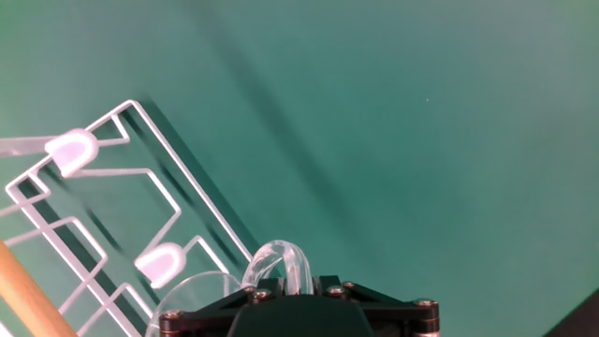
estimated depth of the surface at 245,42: 15 inches.
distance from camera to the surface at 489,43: 16 inches.
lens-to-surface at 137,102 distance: 15 inches.
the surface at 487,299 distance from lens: 17 inches.
